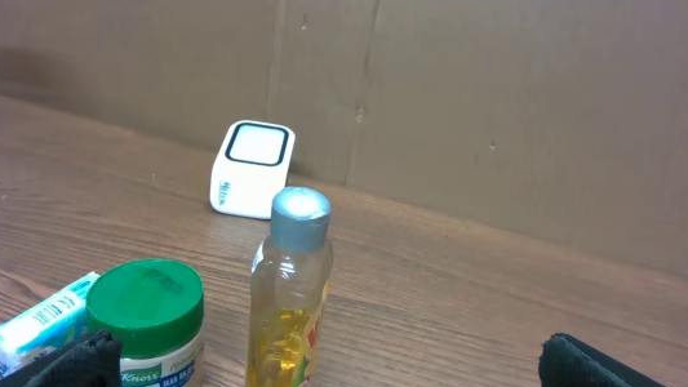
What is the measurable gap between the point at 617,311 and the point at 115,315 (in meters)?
0.496

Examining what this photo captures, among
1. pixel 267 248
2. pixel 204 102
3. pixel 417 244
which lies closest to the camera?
pixel 267 248

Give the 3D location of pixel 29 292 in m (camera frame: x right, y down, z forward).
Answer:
(-0.265, 0.083, 0.345)

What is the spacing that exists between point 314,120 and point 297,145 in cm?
5.0

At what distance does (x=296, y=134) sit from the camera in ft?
2.162

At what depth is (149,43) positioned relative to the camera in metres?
0.684

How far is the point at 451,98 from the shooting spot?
573 millimetres

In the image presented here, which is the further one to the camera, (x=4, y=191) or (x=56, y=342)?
(x=4, y=191)

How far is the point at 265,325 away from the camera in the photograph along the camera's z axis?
229 mm

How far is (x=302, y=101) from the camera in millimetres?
637

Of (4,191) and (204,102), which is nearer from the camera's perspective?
(4,191)

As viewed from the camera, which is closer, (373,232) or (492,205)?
(373,232)

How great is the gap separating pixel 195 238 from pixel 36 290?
151mm

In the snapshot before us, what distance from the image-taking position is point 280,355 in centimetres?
23.5

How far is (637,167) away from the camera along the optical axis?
1.759 ft

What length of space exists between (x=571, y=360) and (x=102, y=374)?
0.096 m

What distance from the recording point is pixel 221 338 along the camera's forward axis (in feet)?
1.097

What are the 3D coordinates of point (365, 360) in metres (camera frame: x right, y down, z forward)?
(0.018, 0.136, 0.338)

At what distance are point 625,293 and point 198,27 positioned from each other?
0.695 meters

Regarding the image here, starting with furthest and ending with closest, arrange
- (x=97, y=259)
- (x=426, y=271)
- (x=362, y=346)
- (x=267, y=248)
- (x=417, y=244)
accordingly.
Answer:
(x=417, y=244), (x=426, y=271), (x=97, y=259), (x=362, y=346), (x=267, y=248)

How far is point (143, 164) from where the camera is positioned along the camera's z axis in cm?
61.5

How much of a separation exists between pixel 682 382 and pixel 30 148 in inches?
32.49

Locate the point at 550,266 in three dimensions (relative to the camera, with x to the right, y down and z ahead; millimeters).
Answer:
(263, 93, 531)
